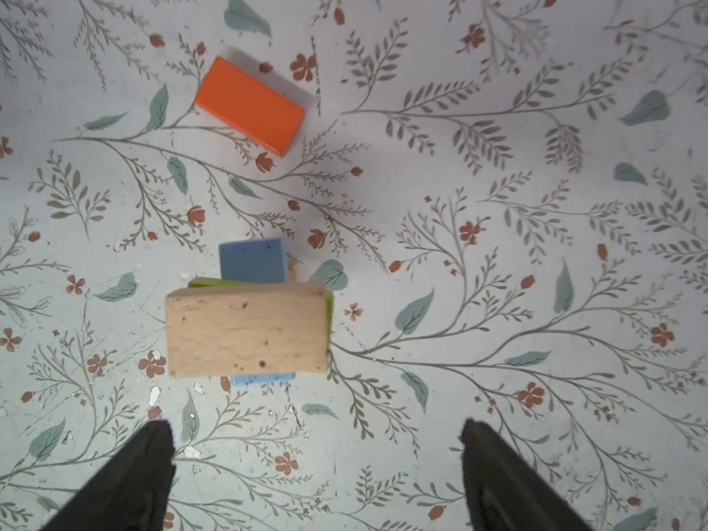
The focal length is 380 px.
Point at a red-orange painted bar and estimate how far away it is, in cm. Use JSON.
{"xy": [248, 106], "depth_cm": 22.4}
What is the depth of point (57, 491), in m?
0.246
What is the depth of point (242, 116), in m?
0.224
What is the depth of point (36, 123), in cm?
23.9
